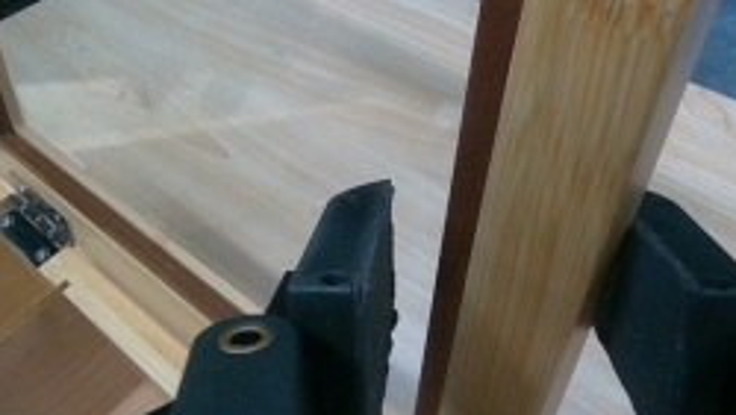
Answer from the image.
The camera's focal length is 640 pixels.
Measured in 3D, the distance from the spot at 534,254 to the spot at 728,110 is 0.303 m.
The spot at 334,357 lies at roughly 0.074 m from the camera.
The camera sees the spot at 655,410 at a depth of 0.077 m.
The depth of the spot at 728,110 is 0.327 m.
